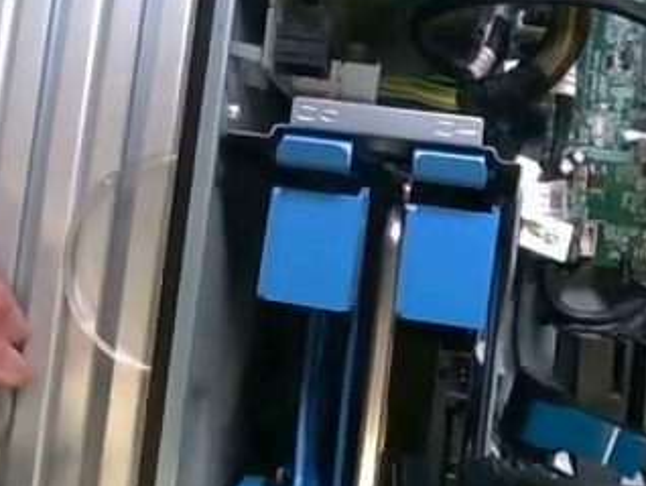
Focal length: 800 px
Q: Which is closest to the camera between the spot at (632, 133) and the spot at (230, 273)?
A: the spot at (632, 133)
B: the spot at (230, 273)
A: B
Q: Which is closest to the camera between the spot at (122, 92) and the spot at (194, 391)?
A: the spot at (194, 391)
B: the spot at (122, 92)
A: A
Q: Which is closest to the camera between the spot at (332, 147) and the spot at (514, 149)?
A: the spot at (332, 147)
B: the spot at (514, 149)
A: A
